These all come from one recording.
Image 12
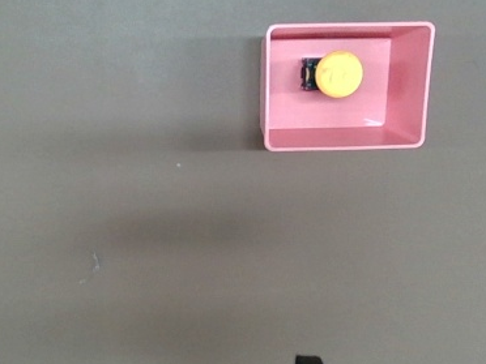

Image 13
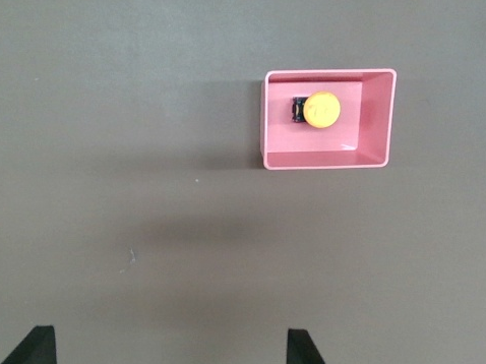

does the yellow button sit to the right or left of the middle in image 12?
right
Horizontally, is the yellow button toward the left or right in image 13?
right
